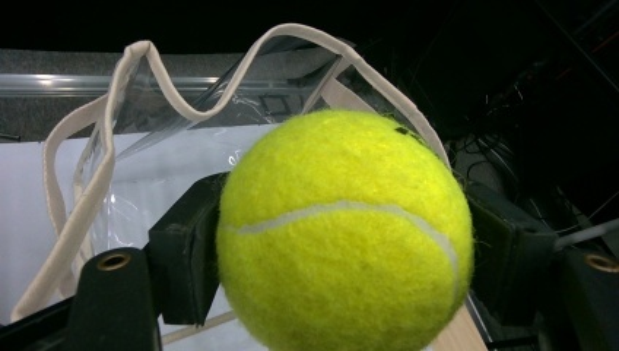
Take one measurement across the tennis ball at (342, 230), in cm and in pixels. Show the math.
True span ≈ 5.7 cm
Edge pixels: (218, 230), (470, 230)
Apparent span = 470 - 218 = 252 px
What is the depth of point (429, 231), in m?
0.062
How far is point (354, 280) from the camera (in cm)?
6.0
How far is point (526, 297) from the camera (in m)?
0.071
